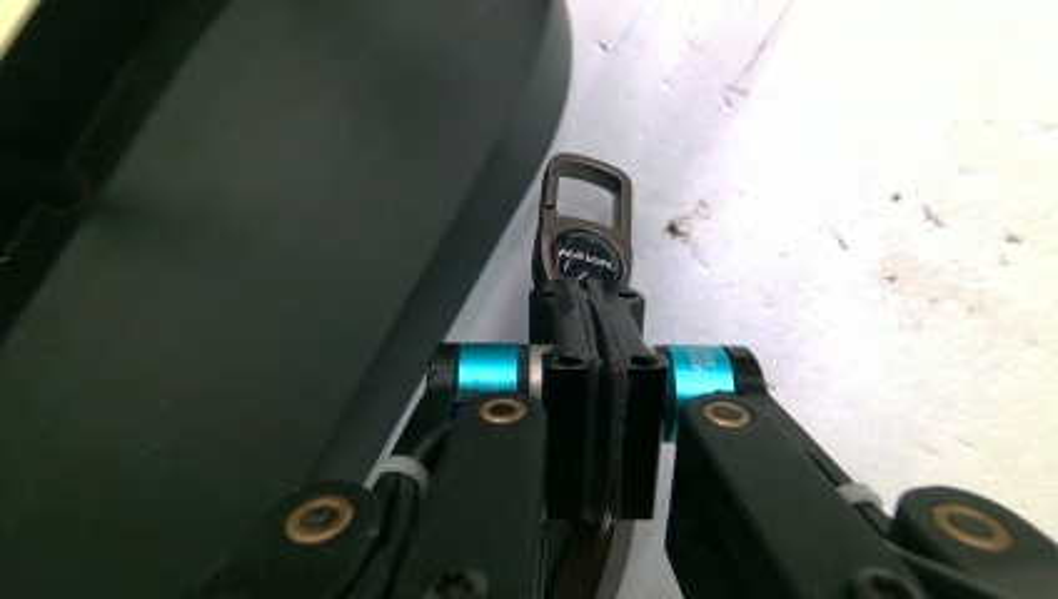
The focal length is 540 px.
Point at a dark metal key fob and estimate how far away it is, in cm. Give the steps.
Position in the image: (582, 250)
Edges: (540, 220), (630, 220)
Span in pixels = 630 - 540 = 90 px
Real span ≈ 2.0 cm
Depth = focal length × real span / span in pixels = 540 × 2.0 / 90 = 12.0 cm
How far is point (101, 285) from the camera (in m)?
0.172
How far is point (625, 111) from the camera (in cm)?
15.0
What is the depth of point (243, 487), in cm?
14.9
